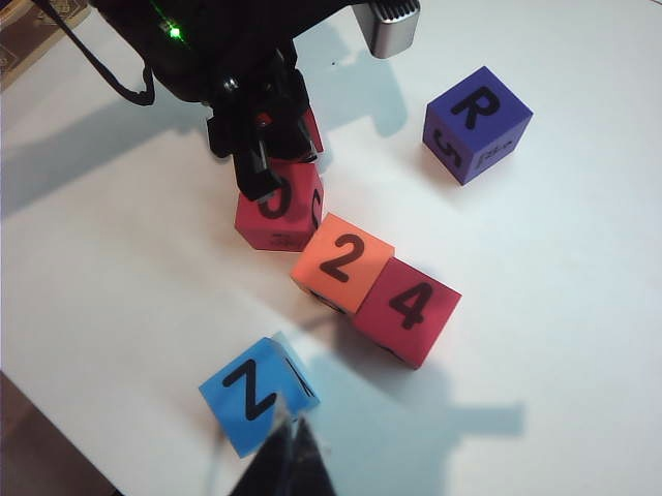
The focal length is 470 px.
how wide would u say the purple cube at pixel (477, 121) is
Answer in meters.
~0.067 meters
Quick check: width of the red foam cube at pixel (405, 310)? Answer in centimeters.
~4.8 centimeters
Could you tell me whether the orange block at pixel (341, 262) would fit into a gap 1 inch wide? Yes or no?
no
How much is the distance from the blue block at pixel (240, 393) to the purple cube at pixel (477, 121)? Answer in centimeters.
~23.4 centimeters
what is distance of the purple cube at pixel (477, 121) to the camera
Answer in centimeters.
~32.0 centimeters
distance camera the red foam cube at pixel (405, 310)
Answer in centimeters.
~28.8 centimeters
